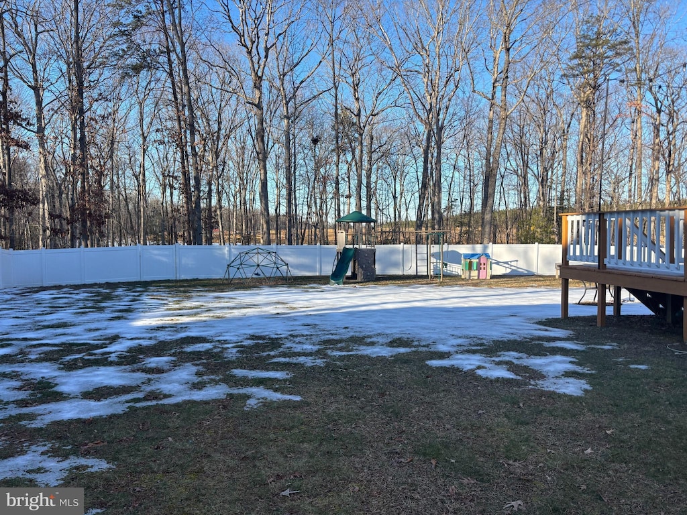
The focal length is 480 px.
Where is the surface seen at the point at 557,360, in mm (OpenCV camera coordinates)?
(2348, 1132, 5328)

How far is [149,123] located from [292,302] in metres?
24.6

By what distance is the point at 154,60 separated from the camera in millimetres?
22000

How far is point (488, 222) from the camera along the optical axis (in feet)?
80.0

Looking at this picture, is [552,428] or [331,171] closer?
[552,428]

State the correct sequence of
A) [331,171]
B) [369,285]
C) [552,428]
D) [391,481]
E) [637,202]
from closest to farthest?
[391,481] → [552,428] → [369,285] → [637,202] → [331,171]

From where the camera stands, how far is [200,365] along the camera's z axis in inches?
206

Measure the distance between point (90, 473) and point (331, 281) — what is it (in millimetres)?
13640

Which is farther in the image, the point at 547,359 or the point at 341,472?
the point at 547,359

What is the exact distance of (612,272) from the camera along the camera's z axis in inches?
281

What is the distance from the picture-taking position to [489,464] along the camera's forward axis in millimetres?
2879

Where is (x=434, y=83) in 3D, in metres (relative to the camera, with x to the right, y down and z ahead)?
(4.92, -9.43, 26.27)

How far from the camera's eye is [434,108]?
26906mm

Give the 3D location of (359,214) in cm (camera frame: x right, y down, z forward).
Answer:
(60, -162, 1841)

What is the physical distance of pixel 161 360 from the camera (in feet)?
18.0

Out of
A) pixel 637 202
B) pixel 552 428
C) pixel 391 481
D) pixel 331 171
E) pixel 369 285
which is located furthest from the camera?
pixel 331 171

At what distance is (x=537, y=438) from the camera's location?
3.23 metres

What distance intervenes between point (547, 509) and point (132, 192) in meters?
43.4

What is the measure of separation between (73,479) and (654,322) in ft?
27.1

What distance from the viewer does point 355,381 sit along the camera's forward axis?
15.1 feet

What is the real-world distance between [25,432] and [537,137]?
121ft

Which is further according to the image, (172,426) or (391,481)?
(172,426)

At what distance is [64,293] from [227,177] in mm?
25746
